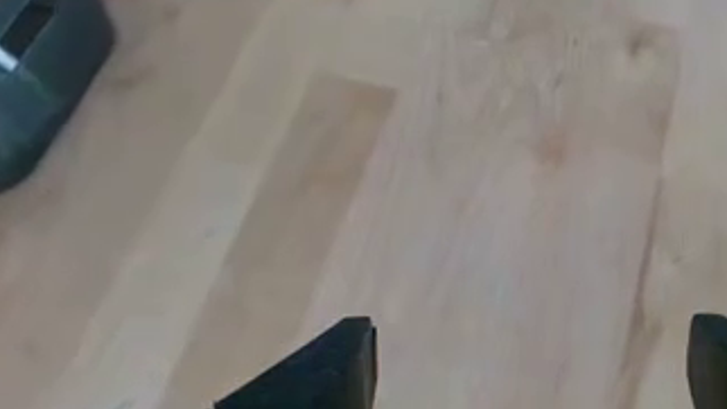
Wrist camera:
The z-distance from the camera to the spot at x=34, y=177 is 39.7 centimeters.
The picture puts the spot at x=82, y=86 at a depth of 41.5 centimeters.
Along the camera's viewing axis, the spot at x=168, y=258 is 36.1 centimeters out.
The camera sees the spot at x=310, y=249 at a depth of 35.2 centimeters.
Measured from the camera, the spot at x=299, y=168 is 37.5 centimeters away.
